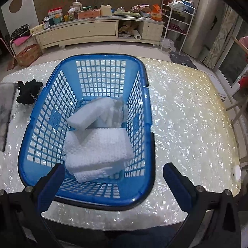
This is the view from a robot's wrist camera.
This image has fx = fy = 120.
Is the white foam block at (92, 112) farther from the camera than the cardboard box at (27, 54), or is it the other way around? Answer in JSON. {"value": "cardboard box"}
Which sits further from the lens, the spot at (76, 116) or the basket at (87, 198)? Answer in JSON. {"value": "spot at (76, 116)"}
Straight-line distance, the spot at (76, 116) to the white foam block at (92, 112) in millimetres? Answer in JSON. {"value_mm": 40}
The spot at (121, 36) or the spot at (44, 98): which one is farther away from the camera? Answer in JSON. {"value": "spot at (121, 36)"}
Would the spot at (97, 70) be more than 100 millimeters from the camera in this shot? Answer in JSON. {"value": true}
I'm trying to figure out how much farther back the spot at (201, 65) is than the spot at (124, 162). Any idea in millimetres? Answer in JSON. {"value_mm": 1170}
How far away does the spot at (160, 47) sit from the point where this was shot in millimetres? Answer in JSON. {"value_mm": 1375}
